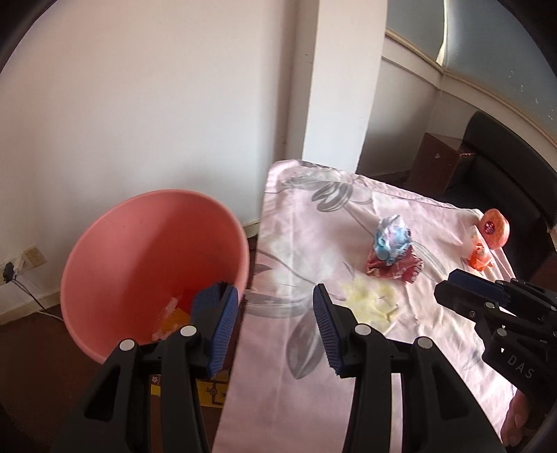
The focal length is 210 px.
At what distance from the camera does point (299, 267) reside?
22.7 cm

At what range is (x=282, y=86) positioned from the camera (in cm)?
53.1

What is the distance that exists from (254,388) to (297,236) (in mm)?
174

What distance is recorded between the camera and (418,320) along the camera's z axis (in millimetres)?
187

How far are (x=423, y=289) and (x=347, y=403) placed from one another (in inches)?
6.64

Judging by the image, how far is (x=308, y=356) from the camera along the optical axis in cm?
16.3

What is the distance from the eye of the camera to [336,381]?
14.8 cm

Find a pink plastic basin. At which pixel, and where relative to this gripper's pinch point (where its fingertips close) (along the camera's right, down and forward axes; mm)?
[115,258], offset (-229, -4, 110)

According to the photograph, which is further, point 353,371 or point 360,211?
point 360,211

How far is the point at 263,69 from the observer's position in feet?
1.53

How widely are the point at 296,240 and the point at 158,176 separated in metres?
0.51

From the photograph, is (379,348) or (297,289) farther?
(297,289)

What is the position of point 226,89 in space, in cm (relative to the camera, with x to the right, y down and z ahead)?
(-13.8, -39.8, 47.1)

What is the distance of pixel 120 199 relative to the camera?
51.6 cm

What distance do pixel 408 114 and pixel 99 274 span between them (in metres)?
1.59

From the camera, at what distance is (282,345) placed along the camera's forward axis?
0.17m

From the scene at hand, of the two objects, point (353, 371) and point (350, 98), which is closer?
point (353, 371)

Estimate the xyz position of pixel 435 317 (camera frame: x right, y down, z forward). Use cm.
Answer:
(18.6, 9.5, 18.9)
